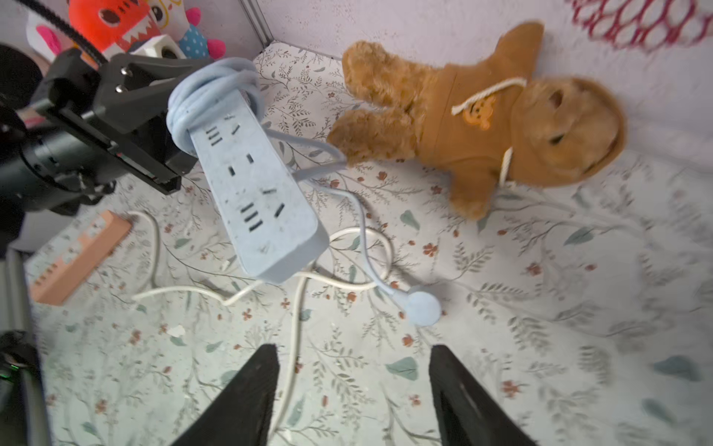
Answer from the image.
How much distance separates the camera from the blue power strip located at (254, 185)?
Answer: Approximately 13.9 cm.
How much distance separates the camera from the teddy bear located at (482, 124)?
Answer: Approximately 27.8 cm.
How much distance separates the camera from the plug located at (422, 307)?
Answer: Approximately 26.2 cm.
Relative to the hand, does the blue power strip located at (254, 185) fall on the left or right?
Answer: left
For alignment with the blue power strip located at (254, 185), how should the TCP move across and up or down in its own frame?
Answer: To line the gripper up with the blue power strip located at (254, 185) in its own frame, it should move 5.7 cm to the left and 4.1 cm up.
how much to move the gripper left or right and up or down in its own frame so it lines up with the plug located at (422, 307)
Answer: Aligning the claw with the plug located at (422, 307) in the gripper's own frame takes 7.1 cm to the right and 10.8 cm down.
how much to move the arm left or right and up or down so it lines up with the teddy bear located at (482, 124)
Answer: Needs 14.1 cm to the right and 5.1 cm up to point at the teddy bear located at (482, 124).
